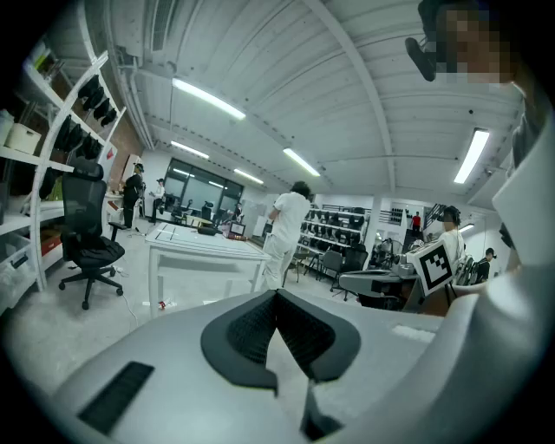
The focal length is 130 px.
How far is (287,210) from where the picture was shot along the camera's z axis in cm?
145.1

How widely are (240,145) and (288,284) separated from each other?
374.2 cm

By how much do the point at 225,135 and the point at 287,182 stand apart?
3.057m

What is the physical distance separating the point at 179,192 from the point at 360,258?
20.480 feet

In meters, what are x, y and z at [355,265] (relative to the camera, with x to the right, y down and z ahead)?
(1.699, 0.938, 2.534)

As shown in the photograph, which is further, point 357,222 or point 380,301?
point 357,222

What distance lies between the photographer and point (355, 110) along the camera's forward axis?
1361mm

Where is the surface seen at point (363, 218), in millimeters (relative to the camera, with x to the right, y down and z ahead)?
(2111, -116, 2852)

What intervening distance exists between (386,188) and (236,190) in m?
5.226

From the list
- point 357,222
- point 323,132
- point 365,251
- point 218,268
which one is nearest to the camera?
point 218,268

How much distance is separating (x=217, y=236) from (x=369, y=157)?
9.976 ft

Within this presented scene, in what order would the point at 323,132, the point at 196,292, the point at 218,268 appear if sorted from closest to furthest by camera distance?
the point at 218,268 → the point at 196,292 → the point at 323,132

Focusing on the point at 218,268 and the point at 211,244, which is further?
the point at 218,268

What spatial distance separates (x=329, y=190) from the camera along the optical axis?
443.4cm

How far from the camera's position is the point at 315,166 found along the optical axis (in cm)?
319.1

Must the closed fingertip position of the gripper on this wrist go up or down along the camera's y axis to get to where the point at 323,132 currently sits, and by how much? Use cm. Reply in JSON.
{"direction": "up", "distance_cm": 172.7}

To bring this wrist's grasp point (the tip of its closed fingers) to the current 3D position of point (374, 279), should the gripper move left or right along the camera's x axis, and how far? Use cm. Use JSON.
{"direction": "right", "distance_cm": 14.7}

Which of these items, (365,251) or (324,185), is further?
(324,185)

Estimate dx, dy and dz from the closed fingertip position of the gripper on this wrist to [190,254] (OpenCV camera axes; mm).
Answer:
(-486, 122, 525)

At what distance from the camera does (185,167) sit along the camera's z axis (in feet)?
13.927

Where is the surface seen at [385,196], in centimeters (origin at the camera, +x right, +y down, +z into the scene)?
(310.6, -76.0, 309.1)

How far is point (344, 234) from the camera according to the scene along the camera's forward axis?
3.199 metres

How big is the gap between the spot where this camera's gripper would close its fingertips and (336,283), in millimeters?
3452

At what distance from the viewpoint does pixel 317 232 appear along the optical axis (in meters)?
3.825

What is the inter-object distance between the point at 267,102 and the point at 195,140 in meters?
2.608

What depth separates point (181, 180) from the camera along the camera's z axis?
4.286 meters

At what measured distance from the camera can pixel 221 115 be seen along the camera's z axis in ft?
7.149
